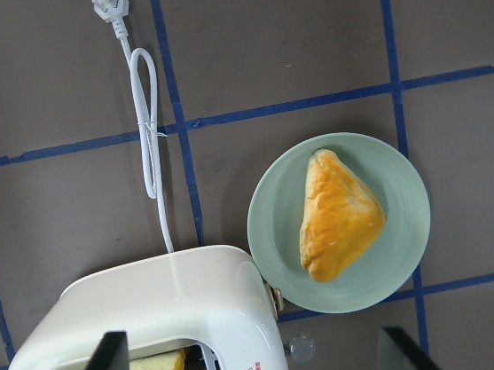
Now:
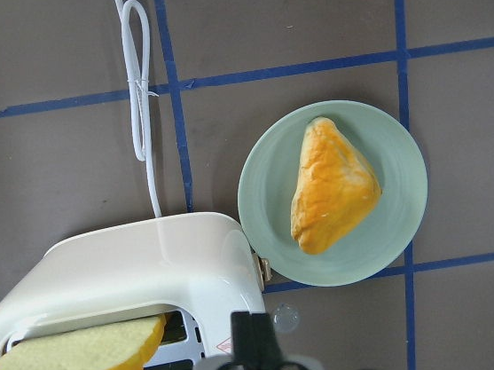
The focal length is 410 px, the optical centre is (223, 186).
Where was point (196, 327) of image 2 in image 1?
[215, 360]
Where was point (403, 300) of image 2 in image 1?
[415, 323]
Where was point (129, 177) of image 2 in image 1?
[141, 215]
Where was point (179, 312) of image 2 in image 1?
[198, 346]
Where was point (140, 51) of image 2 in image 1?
[148, 95]
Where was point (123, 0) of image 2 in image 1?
[131, 49]
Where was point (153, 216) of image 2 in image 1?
[166, 251]
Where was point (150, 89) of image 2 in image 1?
[158, 130]
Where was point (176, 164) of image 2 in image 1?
[185, 200]
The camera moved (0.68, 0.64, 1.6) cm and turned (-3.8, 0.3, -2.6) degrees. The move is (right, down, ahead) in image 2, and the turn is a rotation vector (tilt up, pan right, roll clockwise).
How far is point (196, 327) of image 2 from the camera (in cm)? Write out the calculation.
In image 1: (215, 360)
Lens distortion: small
Without the rotation = (215, 360) rotated by (3.8, -0.3, 2.6) degrees = (206, 328)
Shift in x = 206 - 196 = 10 px
Pixels from centre = 206 - 223 = -17 px
Depth = (focal length · move right - pixels from centre · move ahead) / shift = (410 · 0.68 - (-17) · 1.6) / 10 = (278.8 - (-27.2)) / 10 = 306 / 10 = 30.6 cm
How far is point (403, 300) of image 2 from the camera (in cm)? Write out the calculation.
In image 1: (415, 323)
Lens distortion: small
Without the rotation = (415, 323) rotated by (3.8, -0.3, 2.6) degrees = (403, 301)
Shift in y = 301 - 300 = 1 px, too small to triangulate
Estimated depth ≈ 48.3 cm
